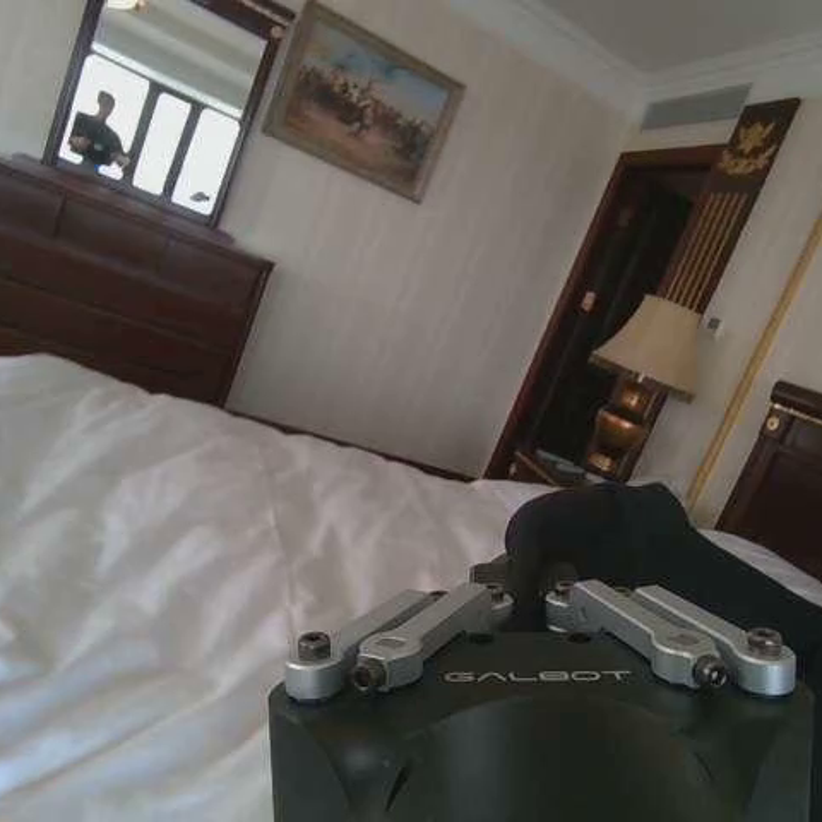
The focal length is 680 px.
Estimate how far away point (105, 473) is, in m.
0.932
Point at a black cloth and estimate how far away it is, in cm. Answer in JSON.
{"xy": [103, 149], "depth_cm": 273.4}
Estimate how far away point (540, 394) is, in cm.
374.3
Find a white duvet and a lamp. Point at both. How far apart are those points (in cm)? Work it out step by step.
White duvet: pixel (137, 547), depth ≈ 79.1 cm
Lamp: pixel (655, 350), depth ≈ 246.2 cm
Difference in the image plane ≈ 112.2 cm
Depth difference = 246.2 - 79.1 = 167.1 cm
Straight-line distance = √(difference in the image plane² + depth difference²) = √(112.2² + 167.1²) = 201.3 cm
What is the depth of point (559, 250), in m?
3.675
